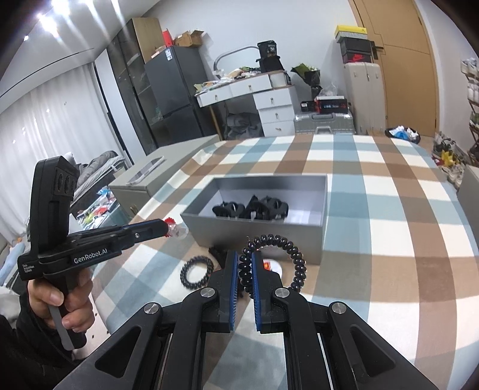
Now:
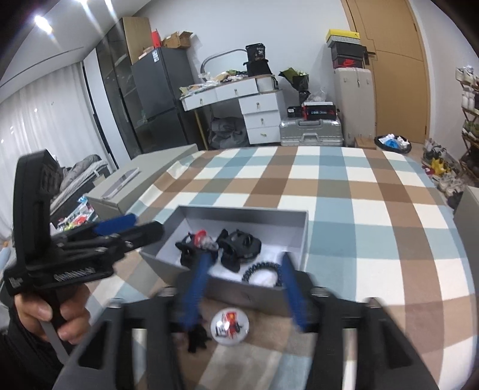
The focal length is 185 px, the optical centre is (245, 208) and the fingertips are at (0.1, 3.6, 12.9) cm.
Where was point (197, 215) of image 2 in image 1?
[230, 186]
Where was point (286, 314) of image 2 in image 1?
[314, 259]
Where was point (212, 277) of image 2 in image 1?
[251, 223]
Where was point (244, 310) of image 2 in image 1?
[277, 261]
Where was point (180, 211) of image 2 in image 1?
[215, 183]
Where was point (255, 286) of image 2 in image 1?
[289, 226]
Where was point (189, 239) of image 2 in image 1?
[223, 206]
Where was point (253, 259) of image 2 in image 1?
[282, 220]
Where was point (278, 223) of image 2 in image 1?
[302, 189]
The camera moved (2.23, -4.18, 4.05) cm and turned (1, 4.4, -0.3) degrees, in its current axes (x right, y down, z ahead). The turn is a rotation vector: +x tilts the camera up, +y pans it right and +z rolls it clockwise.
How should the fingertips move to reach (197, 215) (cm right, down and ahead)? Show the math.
In image 1: (230, 186)
Lens distortion: small
With the camera's turn undone = (230, 186) rotated by (-1, -4.4, 0.3) degrees = (216, 189)
Shift in y = 189 - 215 = -26 px
Pixels from centre = 189 - 208 = -19 px
Depth = (focal length · move down - pixels from centre · move ahead) / shift = (185 · (-4.18) - (-19) · 4.05) / (-26) = (-773.3 - (-76.95)) / (-26) = -696.35 / (-26) = 26.8 cm
Right of the camera = (x - centre x) · depth / focal length = (197 - 245) · 26.8 / 185 = -7.0 cm
Down from the camera = (y - centre y) · depth / focal length = (215 - 208) · 26.8 / 185 = 1.0 cm
From the fingertips = (right, down, depth) - fingertips = (-7.0, 1.0, 26.8) - (0.1, 3.6, 12.9) = (-7.1, -2.6, 13.9) cm
Would closing now pinch that exact spot? no
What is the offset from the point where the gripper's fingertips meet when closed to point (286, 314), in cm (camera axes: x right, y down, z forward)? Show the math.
In image 1: (314, 259)
Lens distortion: too large to triangulate
Depth ≈ 15.7 cm
Right of the camera ≈ 4.0 cm
Down from the camera ≈ 10.4 cm
From the fingertips = (right, down, depth) - fingertips = (4.0, 10.4, 15.7) - (0.1, 3.6, 12.9) = (3.9, 6.8, 2.8) cm
Would closing now pinch that exact spot? no
